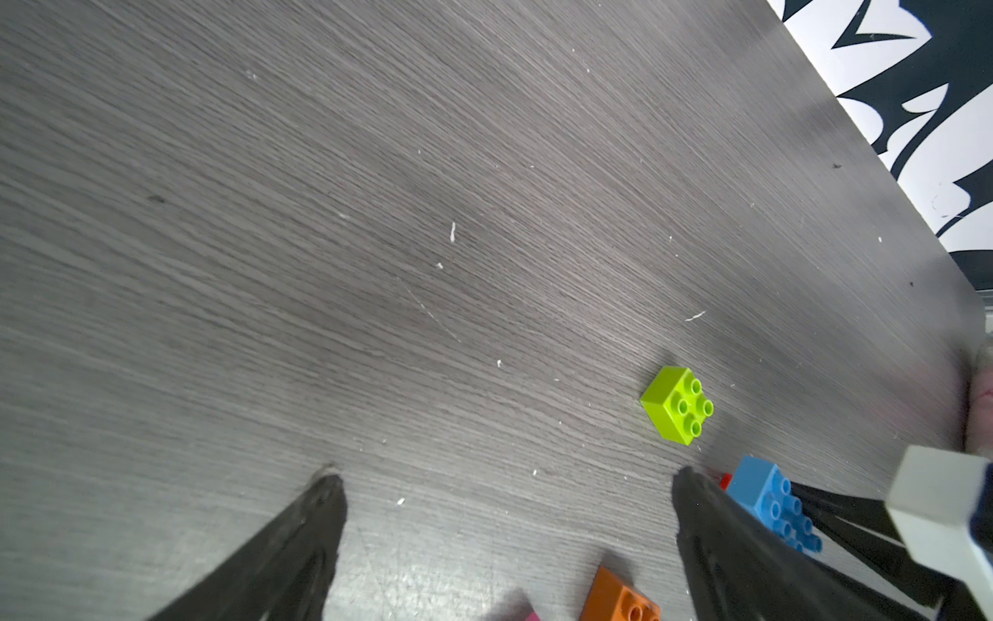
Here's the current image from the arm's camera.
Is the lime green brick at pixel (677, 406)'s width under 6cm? Yes.
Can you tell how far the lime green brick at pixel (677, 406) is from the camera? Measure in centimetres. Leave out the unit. 20.0
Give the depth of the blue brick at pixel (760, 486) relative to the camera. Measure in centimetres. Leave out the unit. 20.2
